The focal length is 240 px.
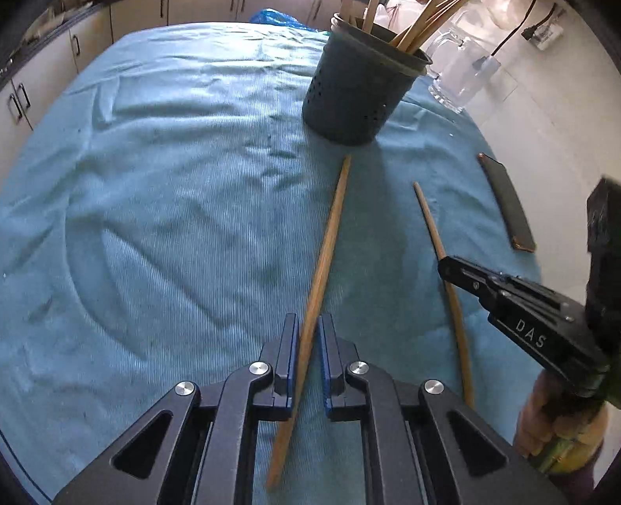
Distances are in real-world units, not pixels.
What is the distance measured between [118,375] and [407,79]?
0.262 meters

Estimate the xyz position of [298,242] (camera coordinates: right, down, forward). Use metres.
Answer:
(-0.007, -0.006, 0.149)

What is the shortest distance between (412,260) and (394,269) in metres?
0.020

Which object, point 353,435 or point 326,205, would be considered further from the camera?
point 326,205

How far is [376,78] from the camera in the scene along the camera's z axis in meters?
0.130

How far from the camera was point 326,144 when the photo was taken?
19.0 centimetres

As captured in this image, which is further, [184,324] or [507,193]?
[507,193]

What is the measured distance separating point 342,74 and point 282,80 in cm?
11.2

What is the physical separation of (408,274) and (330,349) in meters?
0.102

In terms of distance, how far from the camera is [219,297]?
0.124 metres

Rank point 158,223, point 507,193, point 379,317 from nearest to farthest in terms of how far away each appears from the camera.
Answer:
point 158,223 < point 379,317 < point 507,193

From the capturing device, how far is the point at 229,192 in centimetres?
14.8

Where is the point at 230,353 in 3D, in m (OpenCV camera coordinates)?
(-0.042, 0.053, 0.114)

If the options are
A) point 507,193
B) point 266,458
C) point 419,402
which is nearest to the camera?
point 419,402

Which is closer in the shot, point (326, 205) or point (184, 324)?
point (184, 324)

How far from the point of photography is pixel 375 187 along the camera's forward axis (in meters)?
0.187

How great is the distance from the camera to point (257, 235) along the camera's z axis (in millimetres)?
143

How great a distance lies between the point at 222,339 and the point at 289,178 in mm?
114

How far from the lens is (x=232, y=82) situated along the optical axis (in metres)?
0.192

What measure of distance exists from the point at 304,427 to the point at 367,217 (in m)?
0.146

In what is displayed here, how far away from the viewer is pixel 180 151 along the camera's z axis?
5.82 inches

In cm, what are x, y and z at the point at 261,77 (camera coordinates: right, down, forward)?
(-5.2, -19.0, 20.7)

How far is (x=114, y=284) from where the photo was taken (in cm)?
10.5
